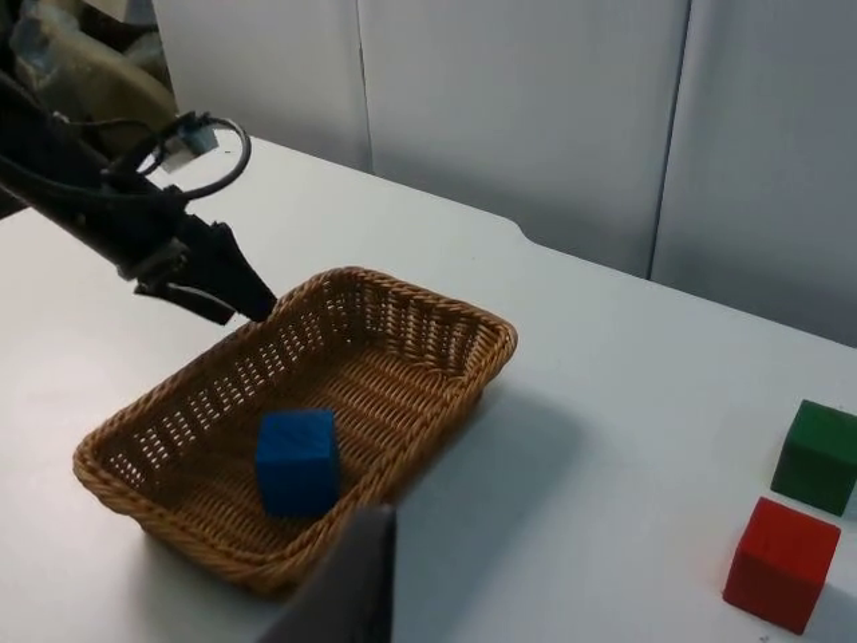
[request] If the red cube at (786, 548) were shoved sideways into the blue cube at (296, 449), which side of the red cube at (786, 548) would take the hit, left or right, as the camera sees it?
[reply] left
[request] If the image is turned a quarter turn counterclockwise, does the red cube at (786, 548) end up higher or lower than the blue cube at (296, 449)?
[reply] higher
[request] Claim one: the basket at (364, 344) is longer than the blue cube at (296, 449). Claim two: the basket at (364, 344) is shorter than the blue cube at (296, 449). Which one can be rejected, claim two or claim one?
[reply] claim two
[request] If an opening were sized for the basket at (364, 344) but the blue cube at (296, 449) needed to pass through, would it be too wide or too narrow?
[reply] too wide
